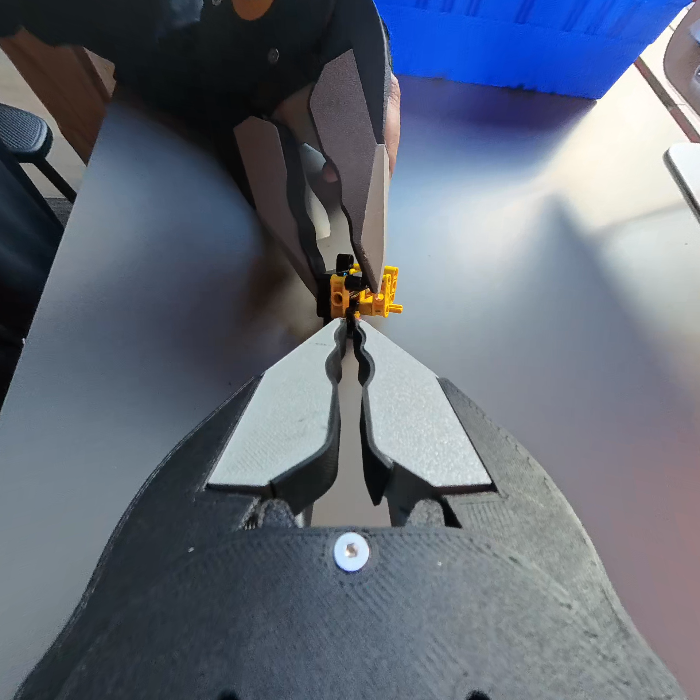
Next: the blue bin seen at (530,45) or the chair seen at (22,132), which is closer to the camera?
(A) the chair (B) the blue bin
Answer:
B
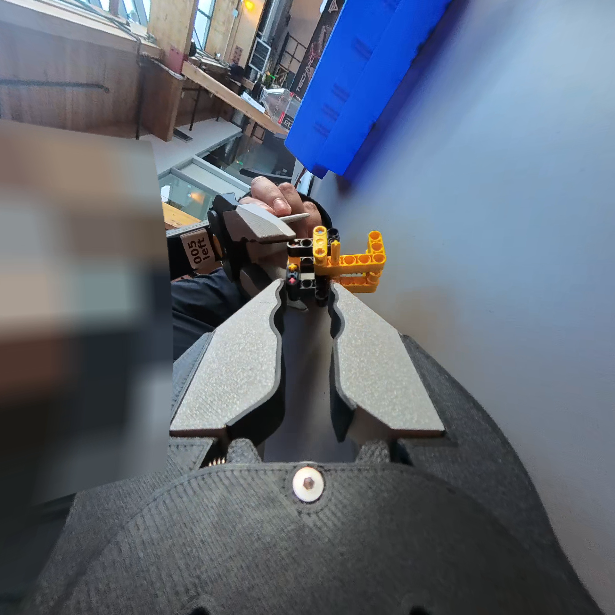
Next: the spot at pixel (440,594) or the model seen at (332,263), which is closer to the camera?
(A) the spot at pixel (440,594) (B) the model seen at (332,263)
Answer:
A
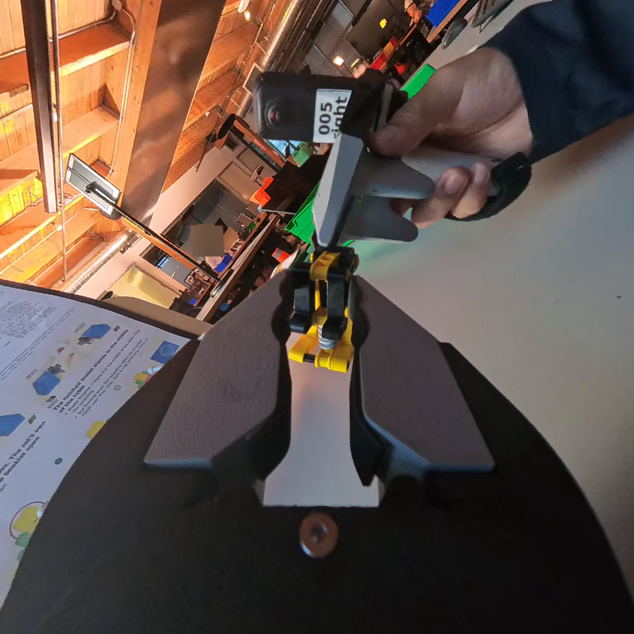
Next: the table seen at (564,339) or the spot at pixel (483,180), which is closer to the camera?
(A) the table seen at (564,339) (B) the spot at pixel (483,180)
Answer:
A
